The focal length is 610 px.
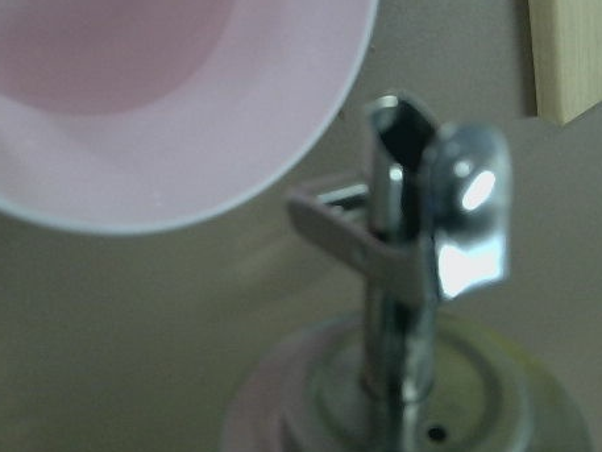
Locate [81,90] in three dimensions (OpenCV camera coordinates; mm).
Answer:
(-49, -30, 137)

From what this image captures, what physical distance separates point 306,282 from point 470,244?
0.19 meters

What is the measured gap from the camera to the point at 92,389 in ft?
0.85

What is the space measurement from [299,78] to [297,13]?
13mm

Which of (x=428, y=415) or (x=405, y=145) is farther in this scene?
(x=428, y=415)

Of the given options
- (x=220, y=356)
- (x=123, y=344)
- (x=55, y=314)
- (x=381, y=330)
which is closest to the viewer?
(x=381, y=330)

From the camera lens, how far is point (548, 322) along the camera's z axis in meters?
0.41

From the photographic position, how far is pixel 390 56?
25.8 centimetres

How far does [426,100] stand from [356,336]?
149 mm

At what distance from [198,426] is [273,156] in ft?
0.73

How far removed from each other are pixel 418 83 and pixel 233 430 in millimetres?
178

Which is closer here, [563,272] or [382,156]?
[382,156]

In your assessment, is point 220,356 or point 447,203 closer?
point 447,203

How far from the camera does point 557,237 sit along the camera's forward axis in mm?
375

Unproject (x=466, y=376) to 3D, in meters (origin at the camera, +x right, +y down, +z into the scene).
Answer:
(0.042, 0.038, 0.152)

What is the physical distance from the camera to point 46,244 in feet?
0.73

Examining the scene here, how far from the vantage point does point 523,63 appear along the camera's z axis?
29.5 centimetres

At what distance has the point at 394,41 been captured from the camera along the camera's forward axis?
0.26 meters

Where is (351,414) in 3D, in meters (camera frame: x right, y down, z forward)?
(0.012, 0.045, 0.145)

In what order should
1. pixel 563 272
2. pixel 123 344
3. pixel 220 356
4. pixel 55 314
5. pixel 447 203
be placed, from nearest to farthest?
1. pixel 447 203
2. pixel 55 314
3. pixel 123 344
4. pixel 220 356
5. pixel 563 272

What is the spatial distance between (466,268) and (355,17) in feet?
0.16

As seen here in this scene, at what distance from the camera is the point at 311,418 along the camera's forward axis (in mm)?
146

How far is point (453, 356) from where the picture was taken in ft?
0.51
